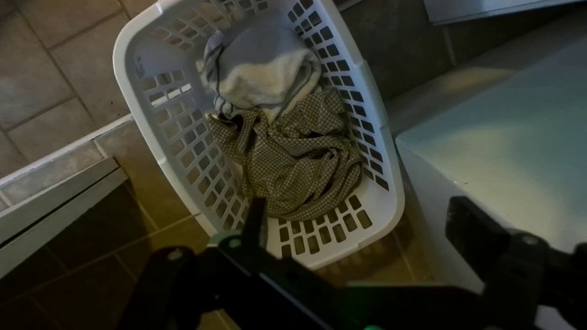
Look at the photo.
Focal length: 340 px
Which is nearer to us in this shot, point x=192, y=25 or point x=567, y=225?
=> Point x=567, y=225.
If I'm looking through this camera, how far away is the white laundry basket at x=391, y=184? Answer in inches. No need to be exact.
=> Approx. 27 inches.
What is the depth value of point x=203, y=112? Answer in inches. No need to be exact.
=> Approx. 30 inches.
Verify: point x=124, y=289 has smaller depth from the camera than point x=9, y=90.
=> No.
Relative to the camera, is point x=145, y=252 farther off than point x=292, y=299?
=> Yes.
